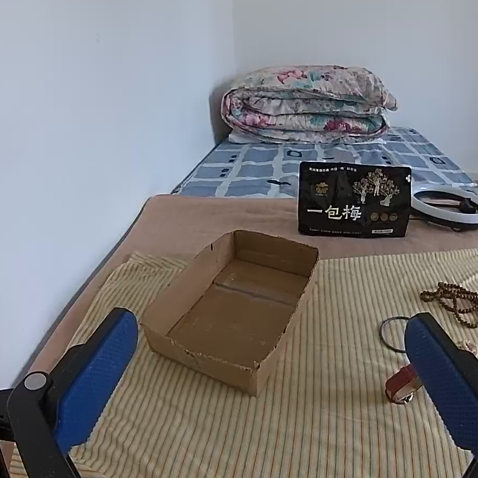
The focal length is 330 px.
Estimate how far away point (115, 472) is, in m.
0.25
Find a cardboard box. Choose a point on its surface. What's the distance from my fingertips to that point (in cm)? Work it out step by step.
Where the fingertips would meet: pixel (267, 305), depth ≈ 13.1 cm
Cardboard box: pixel (223, 318), depth ≈ 46.7 cm
Forward = object depth − fingertip depth = 46.7 − 13.1 = 33.6 cm
Right of the fingertips ≈ -6.5 cm
Down from the fingertips ≈ 10.9 cm
Distance = √(forward² + right² + down²) = √(33.6² + (-6.5)² + 10.9²) = 35.9 cm
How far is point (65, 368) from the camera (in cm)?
7.3
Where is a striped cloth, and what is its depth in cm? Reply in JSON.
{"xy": [182, 452], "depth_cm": 28.2}
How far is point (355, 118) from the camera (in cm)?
133.0
